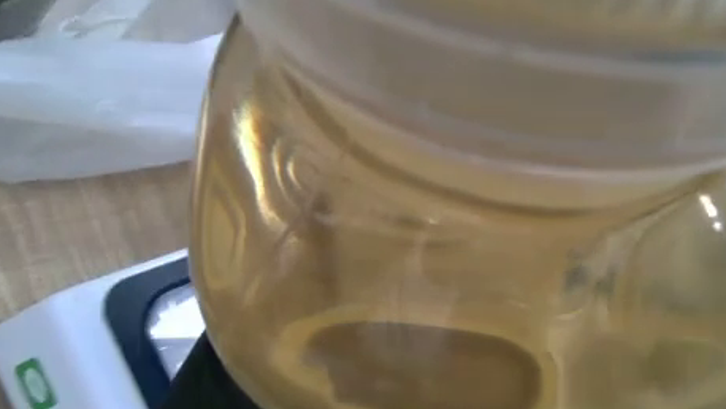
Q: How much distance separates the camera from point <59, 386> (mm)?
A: 165 mm.
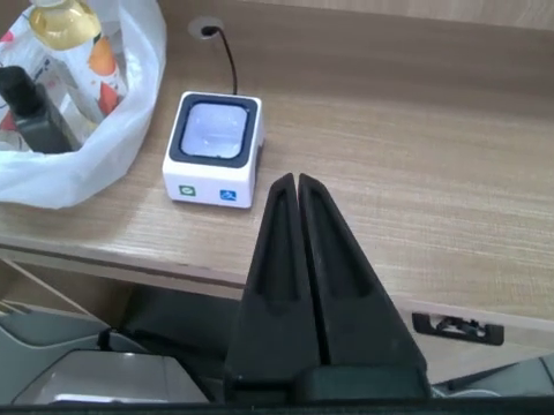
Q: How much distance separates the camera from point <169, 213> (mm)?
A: 407 mm.
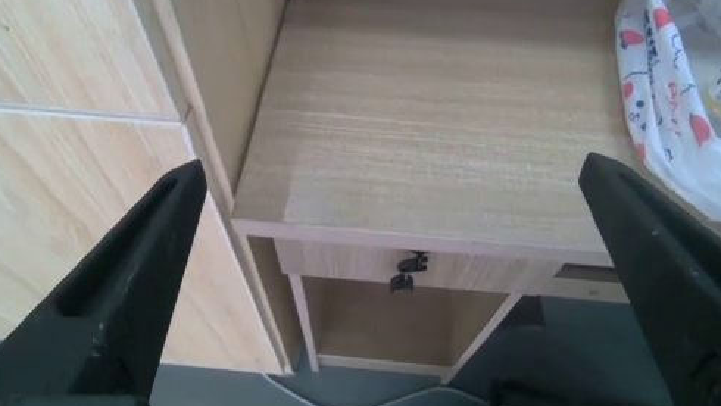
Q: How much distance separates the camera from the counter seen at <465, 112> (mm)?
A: 491 mm.
